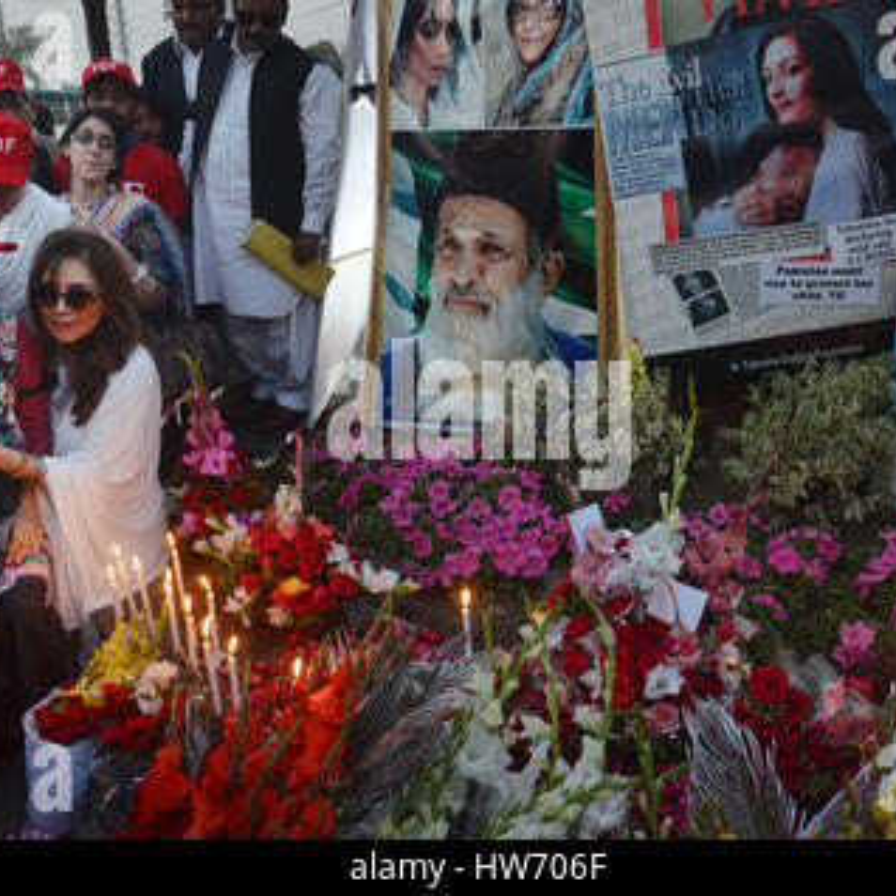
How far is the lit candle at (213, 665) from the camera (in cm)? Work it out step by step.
Endpoints: (208, 615), (216, 714)
Physical span ≈ 25.0 cm
Apparent span = √((216 - 208)² + (714 - 615)²) = 99 px
Focal length ≈ 960 px
Depth = focal length × physical span / apparent span = 960 × 25.0 / 99 = 242.4 cm
